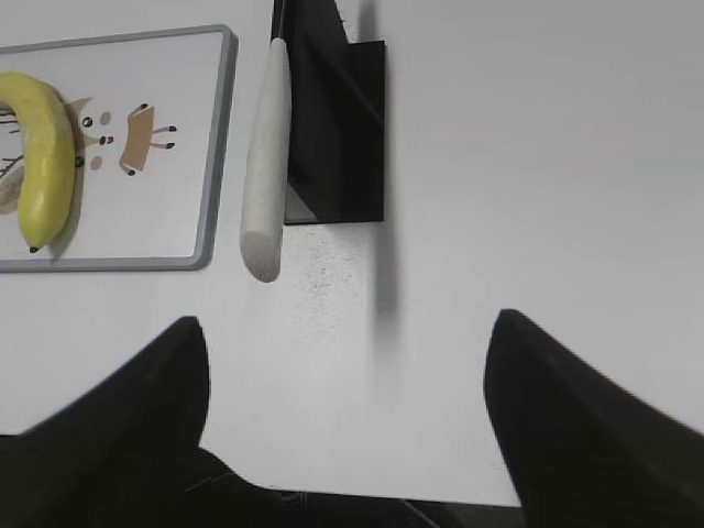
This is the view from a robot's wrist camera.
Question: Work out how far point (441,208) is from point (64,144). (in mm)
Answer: Around 310 millimeters.

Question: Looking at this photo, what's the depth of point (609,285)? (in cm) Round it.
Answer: Around 35 centimeters.

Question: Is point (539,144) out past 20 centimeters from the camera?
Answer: Yes.

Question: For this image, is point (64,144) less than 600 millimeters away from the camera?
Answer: Yes.

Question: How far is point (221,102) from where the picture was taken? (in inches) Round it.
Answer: Around 18 inches.

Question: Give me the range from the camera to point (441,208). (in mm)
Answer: Around 391 millimeters.

